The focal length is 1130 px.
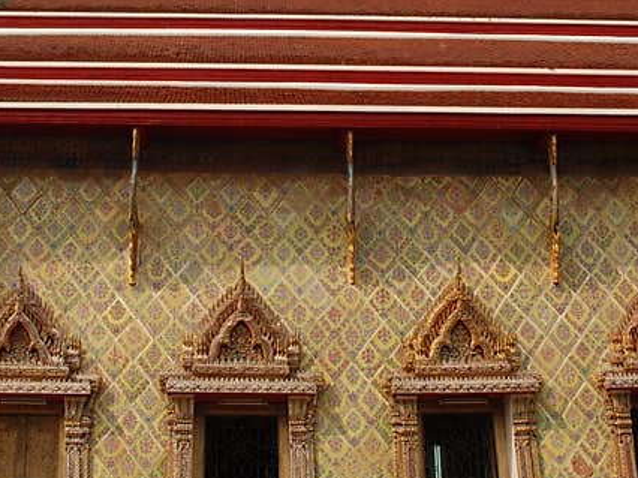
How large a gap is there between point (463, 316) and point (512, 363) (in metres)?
0.49

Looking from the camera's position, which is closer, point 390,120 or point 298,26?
point 390,120

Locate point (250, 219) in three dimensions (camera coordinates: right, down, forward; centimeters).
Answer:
(-52, -15, 862)

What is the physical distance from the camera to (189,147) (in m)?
8.82

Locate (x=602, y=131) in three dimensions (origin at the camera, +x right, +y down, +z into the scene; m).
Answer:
(2.16, -0.82, 8.74)

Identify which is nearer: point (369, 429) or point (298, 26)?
point (369, 429)

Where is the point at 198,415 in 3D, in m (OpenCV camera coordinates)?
(-0.87, 1.27, 8.09)

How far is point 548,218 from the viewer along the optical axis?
8.80 metres

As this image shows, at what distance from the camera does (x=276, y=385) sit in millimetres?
7990

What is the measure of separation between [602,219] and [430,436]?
2.18m

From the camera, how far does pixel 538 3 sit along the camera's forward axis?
35.8ft

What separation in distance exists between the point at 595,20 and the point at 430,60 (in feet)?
5.96

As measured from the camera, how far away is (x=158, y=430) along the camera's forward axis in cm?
793

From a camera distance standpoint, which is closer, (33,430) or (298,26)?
(33,430)

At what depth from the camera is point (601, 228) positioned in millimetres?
8834

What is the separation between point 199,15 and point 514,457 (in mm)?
4726

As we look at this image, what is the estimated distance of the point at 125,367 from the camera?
318 inches

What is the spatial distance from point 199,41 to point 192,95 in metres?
1.18

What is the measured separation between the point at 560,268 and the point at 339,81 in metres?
2.29

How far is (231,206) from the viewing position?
865 centimetres

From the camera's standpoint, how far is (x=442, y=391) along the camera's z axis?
8080 mm
